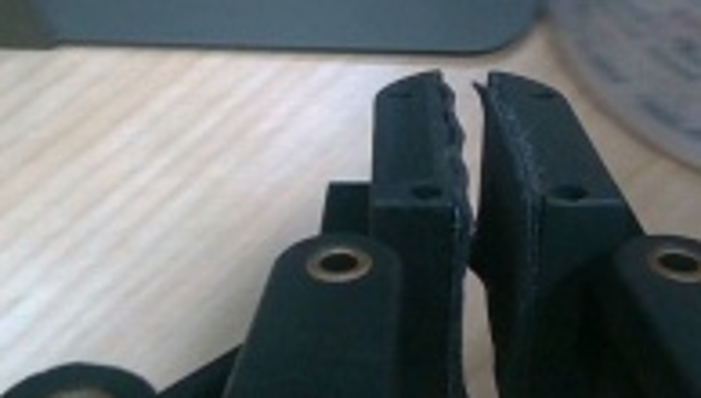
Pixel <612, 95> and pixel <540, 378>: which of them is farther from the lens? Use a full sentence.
Of pixel <612, 95> and pixel <540, 378>, the one sitting further away is pixel <612, 95>.

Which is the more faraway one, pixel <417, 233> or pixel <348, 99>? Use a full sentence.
Depth comparison of pixel <417, 233> and pixel <348, 99>: the farther is pixel <348, 99>.

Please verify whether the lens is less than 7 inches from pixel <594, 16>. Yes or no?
Yes.

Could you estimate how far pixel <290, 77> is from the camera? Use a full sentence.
The z-distance from the camera to pixel <290, 77> is 6.2 inches.

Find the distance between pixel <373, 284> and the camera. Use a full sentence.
Seen from the camera, pixel <373, 284> lies at a depth of 2.8 inches.

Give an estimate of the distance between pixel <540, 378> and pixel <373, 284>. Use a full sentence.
The 3D distance between pixel <540, 378> and pixel <373, 284> comes to 0.9 inches.

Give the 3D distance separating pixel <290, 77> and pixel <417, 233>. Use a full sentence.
The Euclidean distance from pixel <290, 77> to pixel <417, 233> measures 3.3 inches.

